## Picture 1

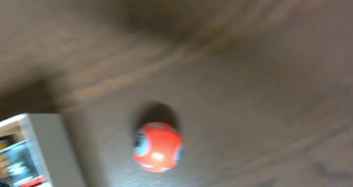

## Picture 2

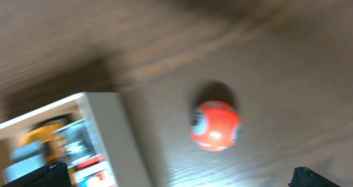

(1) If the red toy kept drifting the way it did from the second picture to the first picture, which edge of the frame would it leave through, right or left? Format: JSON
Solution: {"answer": "left"}
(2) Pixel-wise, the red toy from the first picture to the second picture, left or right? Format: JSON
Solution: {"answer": "right"}
